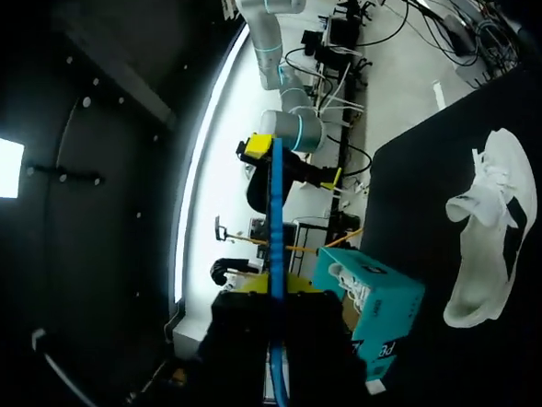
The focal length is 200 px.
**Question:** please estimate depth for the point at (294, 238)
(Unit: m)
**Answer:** approx. 2.71 meters

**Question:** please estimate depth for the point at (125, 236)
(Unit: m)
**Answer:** approx. 2.53 meters

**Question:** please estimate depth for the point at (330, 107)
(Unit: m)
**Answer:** approx. 2.93 meters

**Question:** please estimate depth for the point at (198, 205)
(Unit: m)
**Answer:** approx. 3.32 meters

